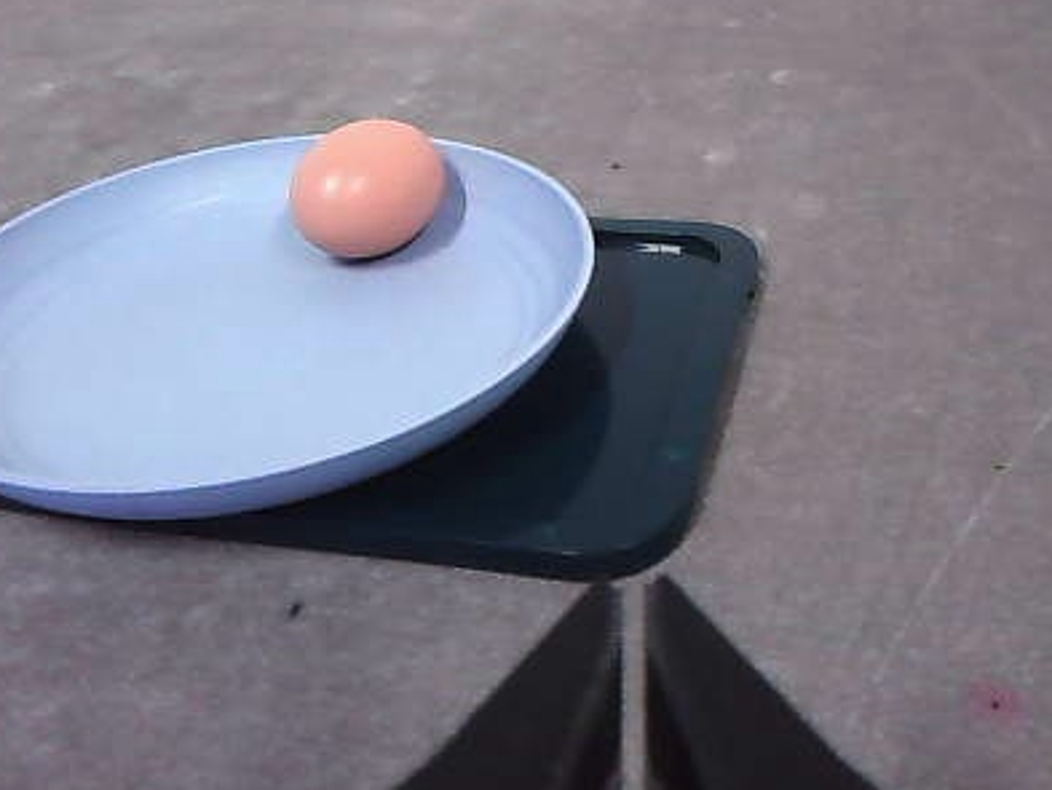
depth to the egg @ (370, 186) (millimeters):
387
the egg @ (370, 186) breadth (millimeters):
52
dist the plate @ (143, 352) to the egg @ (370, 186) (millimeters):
86
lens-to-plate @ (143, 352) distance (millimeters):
369
